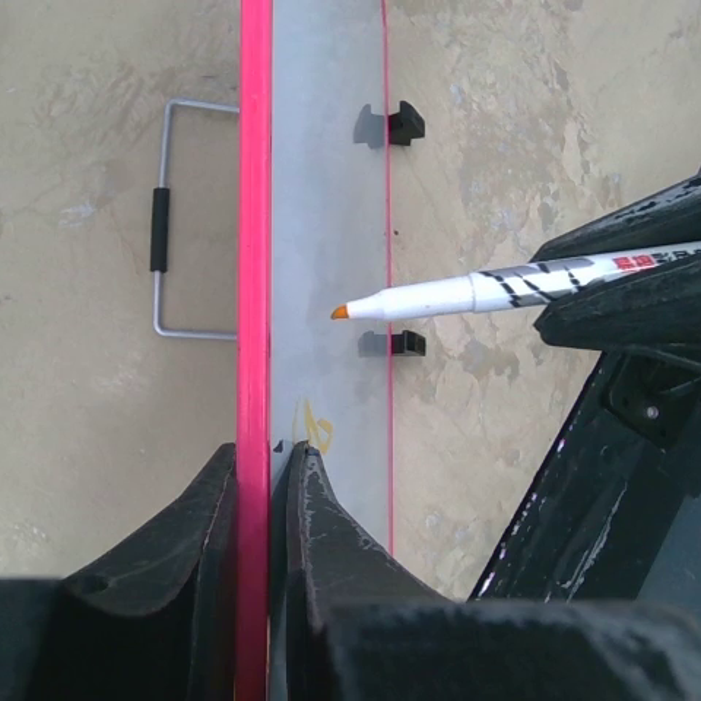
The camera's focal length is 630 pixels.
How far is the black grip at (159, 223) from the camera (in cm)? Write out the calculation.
True size ≈ 5.2 cm
Endpoints: (159, 187), (159, 270)
Size in the image = 270 − 187 = 83 px
Distance = focal length × true size ÷ size in the image = 630 × 5.2 ÷ 83 = 39.5 cm
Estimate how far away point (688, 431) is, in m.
0.484
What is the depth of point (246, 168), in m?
0.118
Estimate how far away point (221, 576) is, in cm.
9.7
